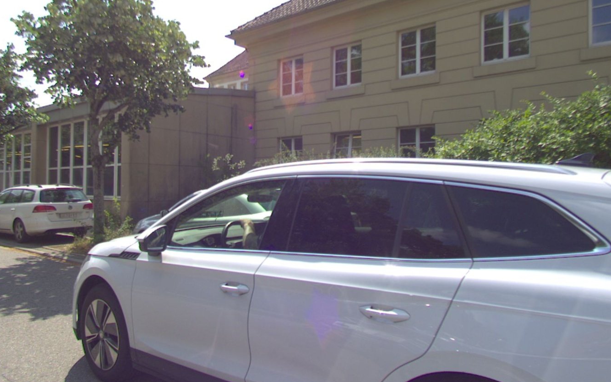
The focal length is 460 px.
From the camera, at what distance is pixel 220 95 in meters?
17.6

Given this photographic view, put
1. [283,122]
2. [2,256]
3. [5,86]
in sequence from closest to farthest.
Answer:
[2,256] < [5,86] < [283,122]

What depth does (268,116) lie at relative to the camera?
61.5 feet

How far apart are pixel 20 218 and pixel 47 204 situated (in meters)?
0.87

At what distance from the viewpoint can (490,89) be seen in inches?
541

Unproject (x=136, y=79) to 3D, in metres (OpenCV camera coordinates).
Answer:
(-3.70, -2.37, 9.62)

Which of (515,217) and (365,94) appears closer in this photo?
(515,217)

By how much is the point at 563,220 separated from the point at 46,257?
32.6 ft

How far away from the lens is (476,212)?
75.2 inches

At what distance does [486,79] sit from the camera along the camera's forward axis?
544 inches

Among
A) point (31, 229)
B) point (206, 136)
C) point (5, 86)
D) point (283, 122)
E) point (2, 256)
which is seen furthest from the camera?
point (283, 122)

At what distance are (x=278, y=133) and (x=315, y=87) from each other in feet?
7.89

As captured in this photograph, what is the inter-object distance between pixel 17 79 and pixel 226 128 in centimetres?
766

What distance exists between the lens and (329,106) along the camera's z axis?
1700cm

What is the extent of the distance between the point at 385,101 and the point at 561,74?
498cm

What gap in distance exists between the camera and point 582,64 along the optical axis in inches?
489

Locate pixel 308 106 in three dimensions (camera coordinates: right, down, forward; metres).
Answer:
(0.07, -3.17, 17.56)

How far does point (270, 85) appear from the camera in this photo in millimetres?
18716

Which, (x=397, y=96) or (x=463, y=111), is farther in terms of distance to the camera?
(x=397, y=96)

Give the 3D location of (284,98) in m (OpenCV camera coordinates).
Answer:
(-0.87, -3.65, 18.53)

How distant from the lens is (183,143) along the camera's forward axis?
53.2 feet

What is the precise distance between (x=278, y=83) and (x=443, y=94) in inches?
271

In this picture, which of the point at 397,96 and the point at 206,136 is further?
the point at 206,136
